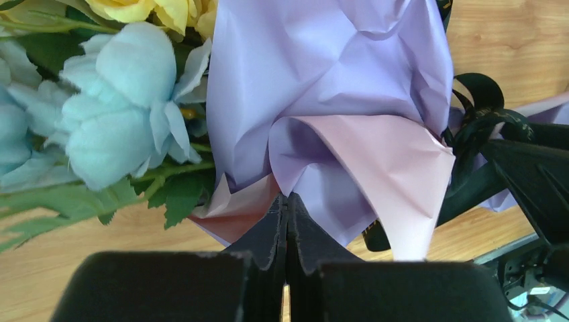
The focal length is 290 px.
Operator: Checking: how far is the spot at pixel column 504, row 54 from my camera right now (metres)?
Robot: 0.303
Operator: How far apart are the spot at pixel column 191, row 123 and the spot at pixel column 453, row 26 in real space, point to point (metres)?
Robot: 0.266
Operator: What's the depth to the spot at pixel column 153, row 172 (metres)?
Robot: 0.126
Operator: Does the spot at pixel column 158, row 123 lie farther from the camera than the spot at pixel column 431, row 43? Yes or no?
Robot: No
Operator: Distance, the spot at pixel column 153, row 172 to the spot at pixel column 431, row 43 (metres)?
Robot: 0.155
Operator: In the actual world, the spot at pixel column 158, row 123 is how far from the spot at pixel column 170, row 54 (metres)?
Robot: 0.026
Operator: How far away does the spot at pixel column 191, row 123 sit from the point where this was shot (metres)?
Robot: 0.130
